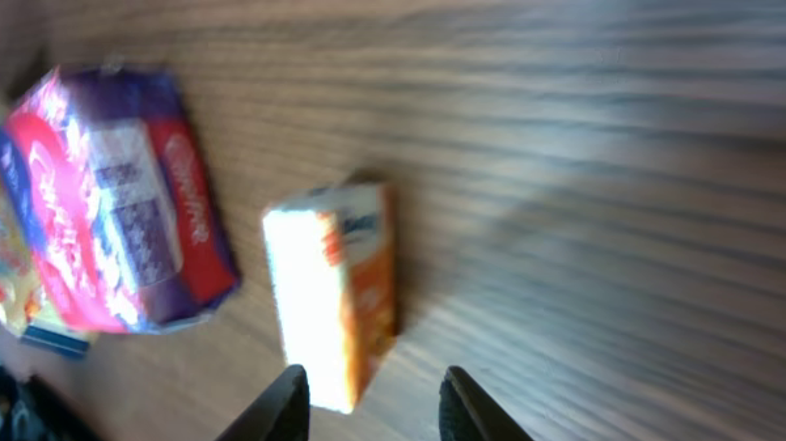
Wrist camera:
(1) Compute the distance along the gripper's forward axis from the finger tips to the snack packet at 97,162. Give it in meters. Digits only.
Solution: 0.110
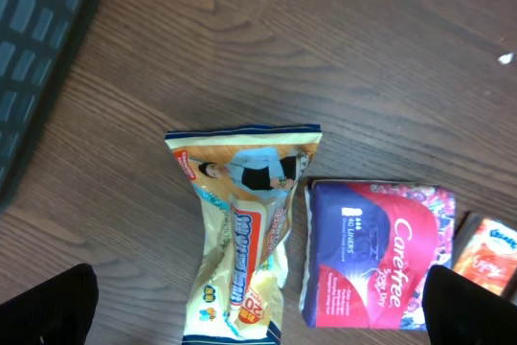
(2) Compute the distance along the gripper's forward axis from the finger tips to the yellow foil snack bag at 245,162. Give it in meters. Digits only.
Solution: 0.166
